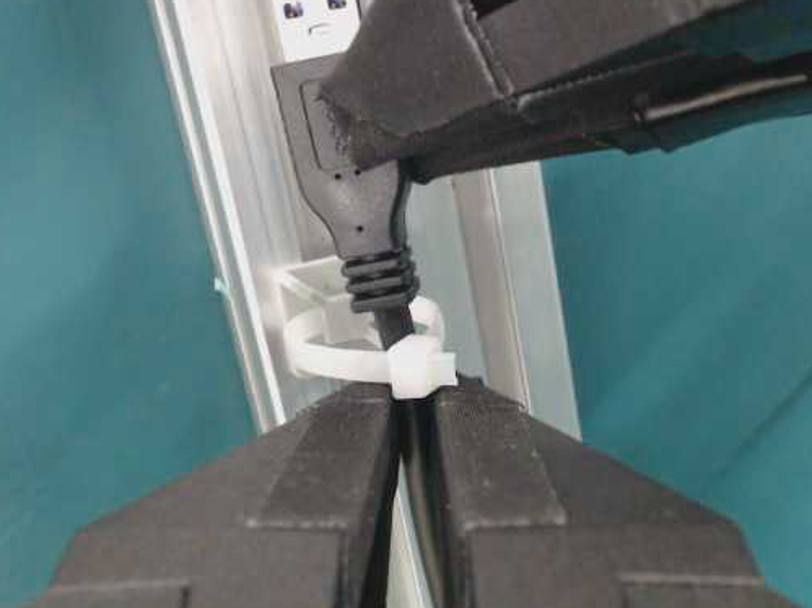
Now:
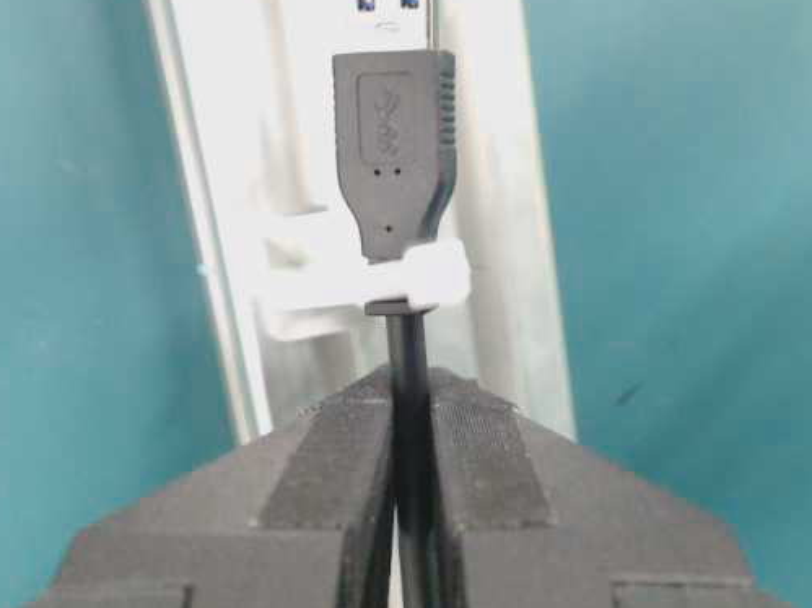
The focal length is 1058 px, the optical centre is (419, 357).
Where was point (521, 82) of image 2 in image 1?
out of view
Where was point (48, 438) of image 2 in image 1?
out of view
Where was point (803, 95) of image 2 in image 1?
out of view
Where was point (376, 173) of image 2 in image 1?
moved
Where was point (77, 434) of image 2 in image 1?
out of view
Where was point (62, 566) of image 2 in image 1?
on the gripper
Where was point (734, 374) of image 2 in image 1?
out of view
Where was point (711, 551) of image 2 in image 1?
on the gripper
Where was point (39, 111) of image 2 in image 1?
out of view
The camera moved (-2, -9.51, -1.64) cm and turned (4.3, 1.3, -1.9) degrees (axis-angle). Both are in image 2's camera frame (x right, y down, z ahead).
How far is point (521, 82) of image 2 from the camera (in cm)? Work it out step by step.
Match in image 1: out of view, so can't triangulate
Depth by eye ≈ 19.6 cm
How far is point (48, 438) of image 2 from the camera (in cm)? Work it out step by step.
Match in image 1: out of view, so can't triangulate
Depth by eye ≈ 18.9 cm
